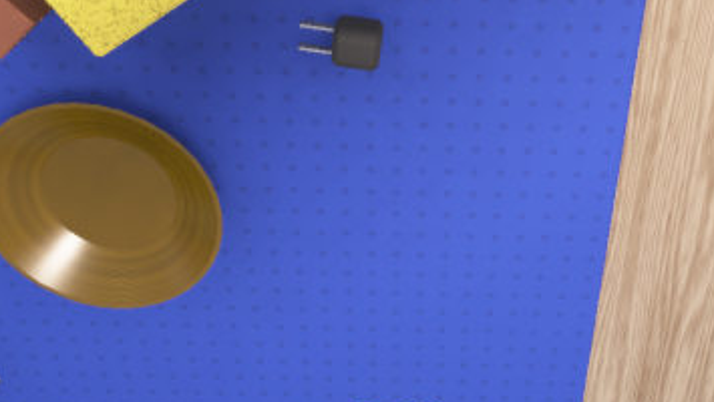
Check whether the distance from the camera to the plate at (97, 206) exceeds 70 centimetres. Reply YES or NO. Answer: NO.
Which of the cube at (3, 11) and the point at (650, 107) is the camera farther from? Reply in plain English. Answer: The point at (650, 107) is more distant.
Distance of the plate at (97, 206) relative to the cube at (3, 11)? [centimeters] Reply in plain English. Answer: That's roughly 13 centimetres.
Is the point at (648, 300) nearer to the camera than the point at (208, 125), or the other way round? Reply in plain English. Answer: The point at (208, 125) is closest.
